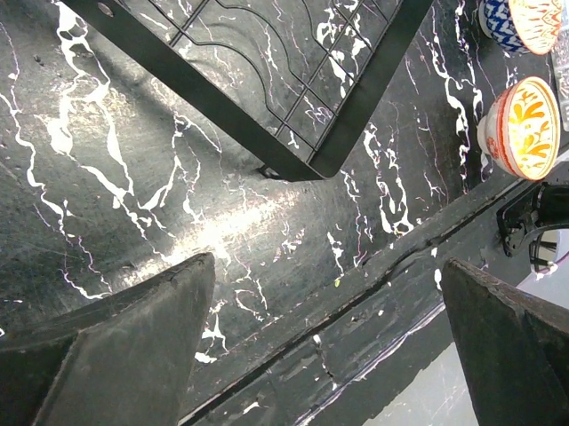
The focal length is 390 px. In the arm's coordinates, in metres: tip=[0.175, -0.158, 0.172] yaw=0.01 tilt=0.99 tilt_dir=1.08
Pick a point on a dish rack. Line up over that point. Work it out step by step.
Dish rack: at (322, 57)
Where the gripper would land: (197, 230)
Gap right in the image ≈ 0.107 m
Gap up in the image ≈ 0.146 m
Image right, in the arm's axes = (cos(yaw), sin(yaw)) = (cos(0.01), sin(0.01)) = (1.000, 0.010)
Image up, in the arm's axes = (-sin(yaw), cos(yaw)) = (-0.010, 1.000)
Move = gap right × image right + gap up × image up = 0.107 × (1.000, 0.010) + 0.146 × (-0.010, 1.000) = (0.106, 0.147) m
Goal = tip + move = (0.175, -0.158) + (0.106, 0.147) = (0.281, -0.011) m
Distance to move = √(0.106² + 0.147²) = 0.181 m
Lined up before the move (within 0.02 m)? 0.181 ≥ 0.02, so no
